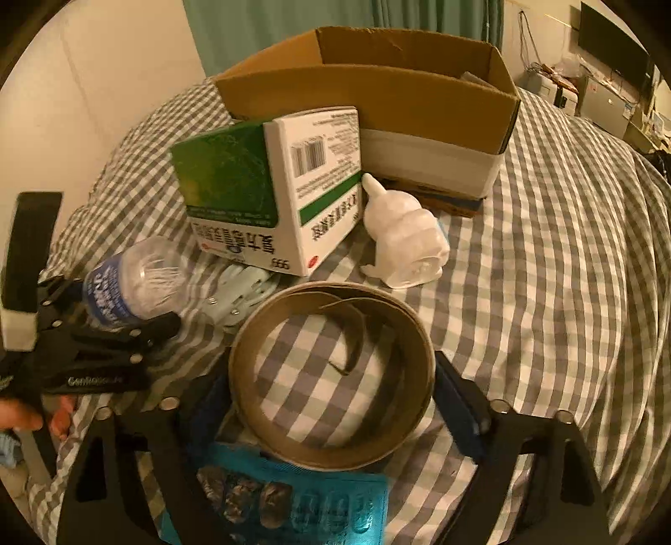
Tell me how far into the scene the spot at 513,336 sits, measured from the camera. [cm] 13.1 cm
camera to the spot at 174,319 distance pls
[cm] 14.5 cm
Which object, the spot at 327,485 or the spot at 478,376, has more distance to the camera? the spot at 478,376
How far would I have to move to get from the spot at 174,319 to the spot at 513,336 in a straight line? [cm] 21.6 cm
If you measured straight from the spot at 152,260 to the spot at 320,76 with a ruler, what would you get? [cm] 16.7 cm
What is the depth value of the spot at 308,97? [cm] 13.8 cm
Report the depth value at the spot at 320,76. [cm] 12.2 cm
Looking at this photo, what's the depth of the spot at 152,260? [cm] 15.1 cm
